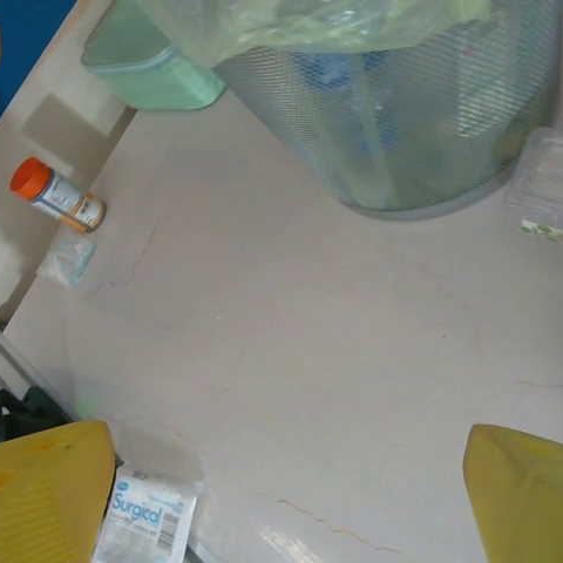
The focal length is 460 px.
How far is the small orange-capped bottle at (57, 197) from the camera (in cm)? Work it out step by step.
Actual span ≈ 4.9 cm
Edges: (47, 213), (68, 181)
Span in the image = sqrt((68 - 47)^2 + (213 - 181)^2) = 38 px
Distance from the camera = focal length * actual span / span in the image = 460 * 4.9 / 38 = 59.3 cm
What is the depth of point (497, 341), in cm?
31.1
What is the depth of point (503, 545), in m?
0.079
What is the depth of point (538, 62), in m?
0.281
